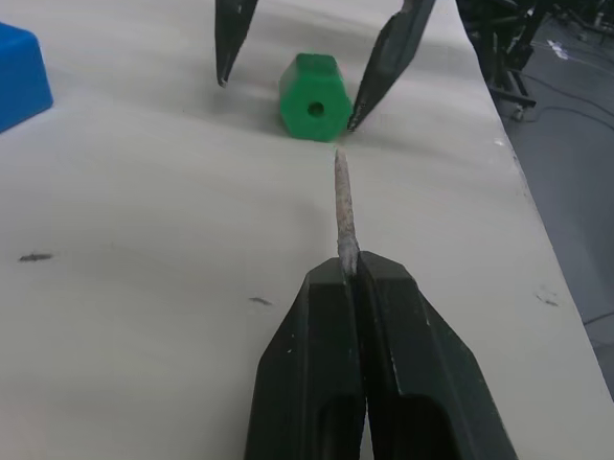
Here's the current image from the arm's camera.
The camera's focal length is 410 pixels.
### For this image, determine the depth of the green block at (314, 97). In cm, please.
~16.7 cm

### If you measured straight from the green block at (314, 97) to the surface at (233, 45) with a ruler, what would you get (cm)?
~3.9 cm

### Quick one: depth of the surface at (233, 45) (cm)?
~16.8 cm

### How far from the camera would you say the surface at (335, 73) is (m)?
~0.167 m

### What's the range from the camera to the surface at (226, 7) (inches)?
~6.4 in

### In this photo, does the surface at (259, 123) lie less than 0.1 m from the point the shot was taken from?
no

